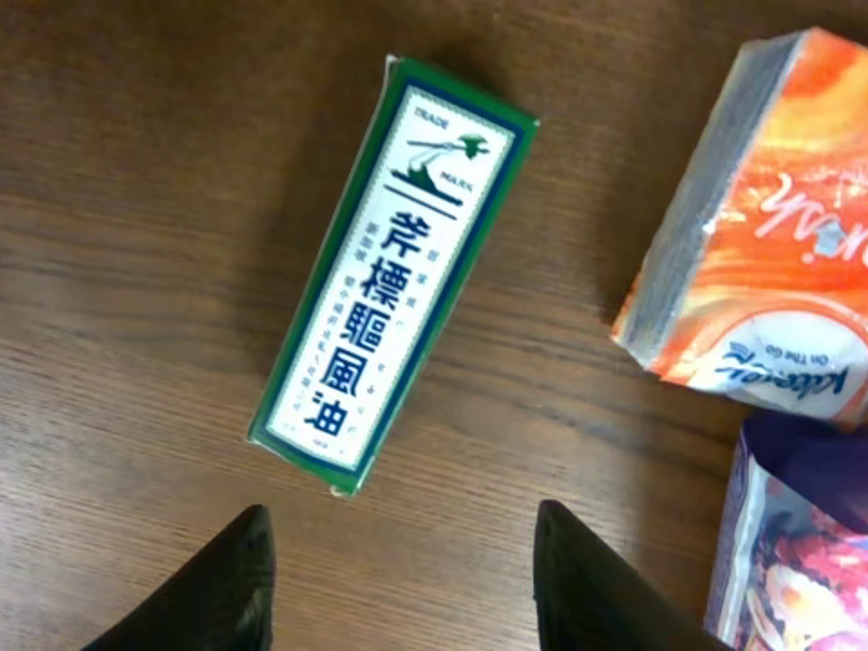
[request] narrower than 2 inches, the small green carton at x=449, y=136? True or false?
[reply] True.
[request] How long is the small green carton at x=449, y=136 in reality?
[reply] About 4 inches.
